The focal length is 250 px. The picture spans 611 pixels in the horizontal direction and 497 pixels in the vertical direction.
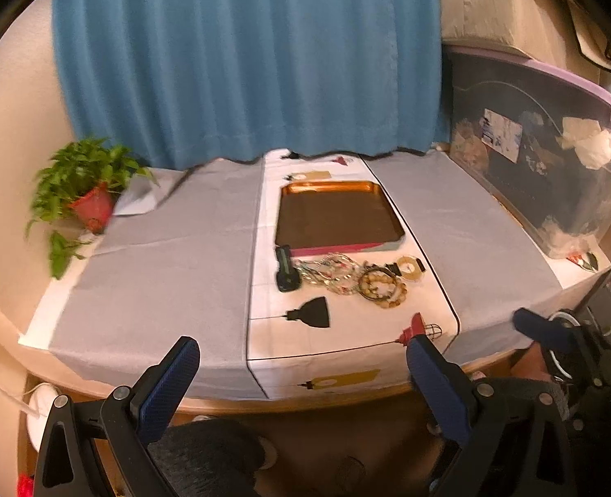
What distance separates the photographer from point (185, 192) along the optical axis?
705mm

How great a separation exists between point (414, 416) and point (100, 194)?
1.17 meters

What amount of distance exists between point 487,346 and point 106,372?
747 millimetres

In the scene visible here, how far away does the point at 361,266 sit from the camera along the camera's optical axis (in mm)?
431

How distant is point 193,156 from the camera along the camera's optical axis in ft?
2.48

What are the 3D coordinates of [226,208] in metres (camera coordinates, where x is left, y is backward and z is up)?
(0.198, -0.605, 0.101)

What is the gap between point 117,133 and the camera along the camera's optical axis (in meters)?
0.60

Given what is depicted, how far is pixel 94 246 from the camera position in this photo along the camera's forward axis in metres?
0.56

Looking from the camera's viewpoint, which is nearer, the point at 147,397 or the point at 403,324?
the point at 147,397

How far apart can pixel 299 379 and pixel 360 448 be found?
48.0 centimetres

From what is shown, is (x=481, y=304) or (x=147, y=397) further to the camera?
(x=481, y=304)

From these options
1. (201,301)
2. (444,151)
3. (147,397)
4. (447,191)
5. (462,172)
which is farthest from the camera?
(444,151)

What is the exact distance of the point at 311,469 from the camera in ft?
1.72

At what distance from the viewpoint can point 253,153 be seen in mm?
766

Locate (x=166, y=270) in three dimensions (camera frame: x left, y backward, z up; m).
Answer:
(0.283, -0.459, -0.040)

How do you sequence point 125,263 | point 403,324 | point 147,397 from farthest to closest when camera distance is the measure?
point 125,263 → point 403,324 → point 147,397

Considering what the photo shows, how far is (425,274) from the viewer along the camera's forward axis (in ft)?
1.34

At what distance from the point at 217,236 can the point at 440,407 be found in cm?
52.3

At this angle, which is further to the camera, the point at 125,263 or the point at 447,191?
the point at 447,191

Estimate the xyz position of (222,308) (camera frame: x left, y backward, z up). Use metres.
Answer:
(0.134, -0.386, -0.095)

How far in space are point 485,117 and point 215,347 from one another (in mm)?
873

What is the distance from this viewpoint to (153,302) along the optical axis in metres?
0.40

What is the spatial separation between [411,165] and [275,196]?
0.46m
